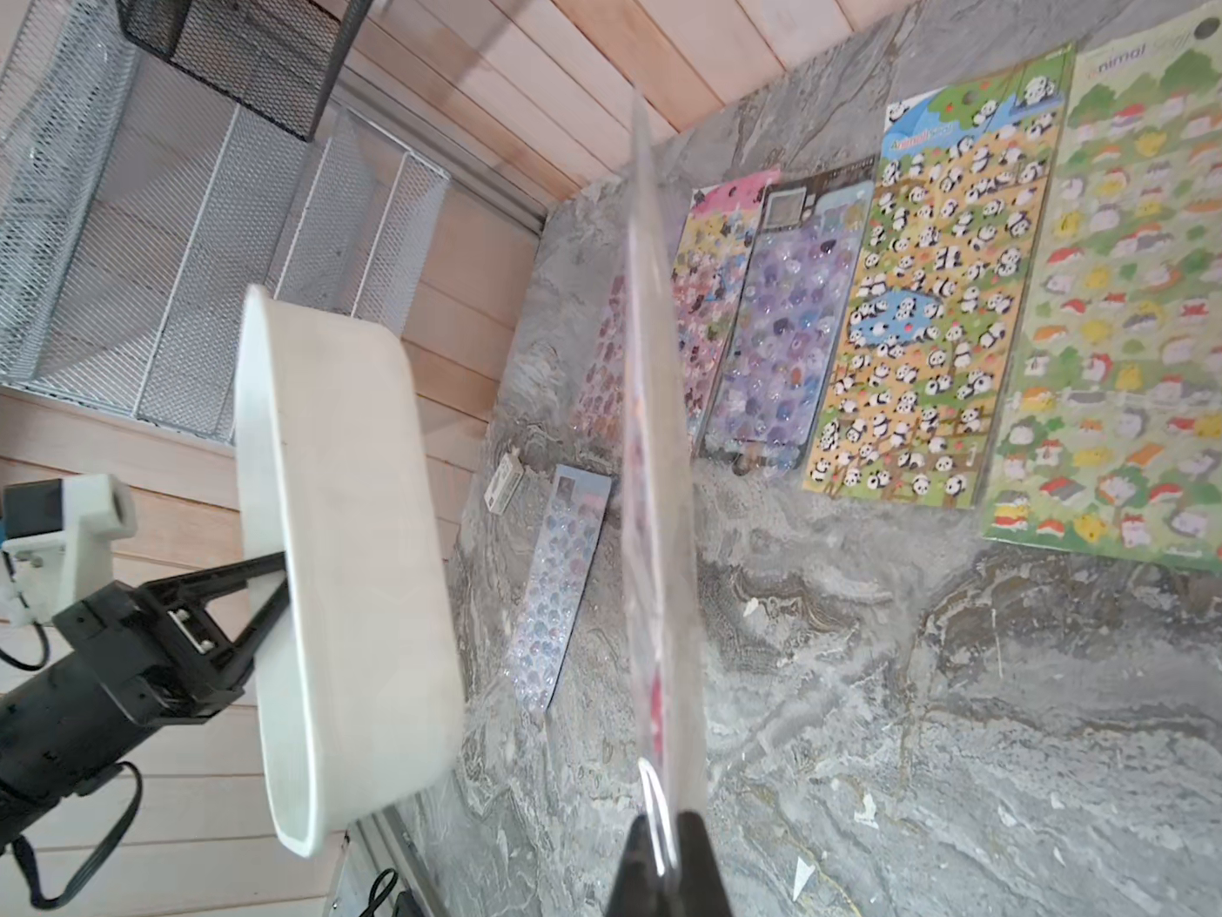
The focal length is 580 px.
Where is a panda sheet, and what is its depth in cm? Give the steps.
Location: (900, 441)
Endpoints: (887, 500), (984, 77)
Size in the image = sqrt((984 - 887)^2 + (500 - 77)^2) = 434 px
Real size ≈ 22.4 cm
Distance from the camera = focal length * real size / size in the image = 580 * 22.4 / 434 = 29.9 cm
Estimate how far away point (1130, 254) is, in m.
0.248
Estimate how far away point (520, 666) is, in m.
0.547
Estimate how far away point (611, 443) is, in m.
0.520
